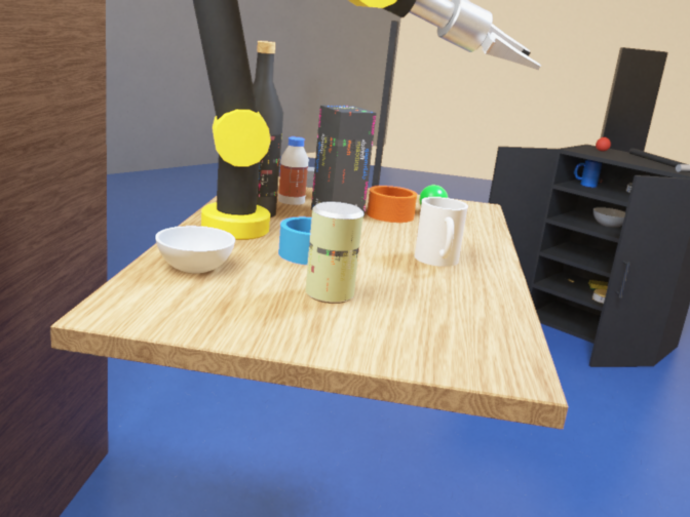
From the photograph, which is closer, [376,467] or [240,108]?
[240,108]

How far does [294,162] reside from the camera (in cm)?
135.8

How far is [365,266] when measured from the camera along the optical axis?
1.090 meters

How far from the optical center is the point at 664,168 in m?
2.692

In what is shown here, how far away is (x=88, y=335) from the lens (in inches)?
31.13

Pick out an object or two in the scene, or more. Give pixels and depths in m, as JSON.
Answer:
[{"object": "box", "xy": [343, 155], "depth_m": 1.273}, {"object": "bottle", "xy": [293, 173], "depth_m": 1.365}, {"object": "bowl", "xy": [195, 242], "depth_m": 1.044}]

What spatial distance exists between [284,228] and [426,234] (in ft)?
0.734

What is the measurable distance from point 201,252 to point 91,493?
108.1 centimetres

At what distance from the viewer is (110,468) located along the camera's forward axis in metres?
1.847

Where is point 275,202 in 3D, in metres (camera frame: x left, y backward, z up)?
(0.125, -1.288, 0.101)

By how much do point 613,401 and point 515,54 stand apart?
1.709 m

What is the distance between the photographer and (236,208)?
1.148 m

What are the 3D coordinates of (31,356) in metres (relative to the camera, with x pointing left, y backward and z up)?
(0.632, -1.425, -0.197)

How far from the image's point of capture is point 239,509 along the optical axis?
1.753 metres

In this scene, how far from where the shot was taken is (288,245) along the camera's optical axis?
3.506ft

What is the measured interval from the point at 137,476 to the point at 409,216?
40.74 inches

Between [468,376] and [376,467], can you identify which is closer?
[468,376]

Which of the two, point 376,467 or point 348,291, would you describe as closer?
point 348,291
